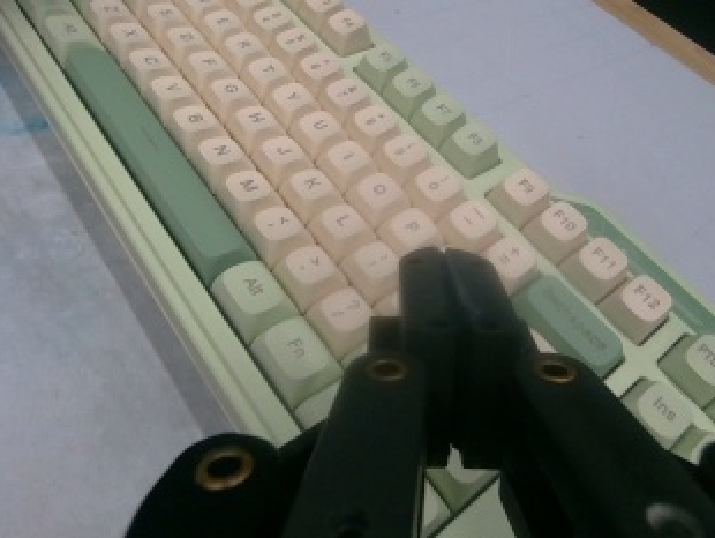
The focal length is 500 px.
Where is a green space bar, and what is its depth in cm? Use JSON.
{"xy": [213, 245], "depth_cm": 15.3}
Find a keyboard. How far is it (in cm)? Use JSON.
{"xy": [284, 160], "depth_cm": 17.8}
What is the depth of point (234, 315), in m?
0.15
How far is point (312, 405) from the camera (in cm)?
13.2
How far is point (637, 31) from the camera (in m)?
0.38
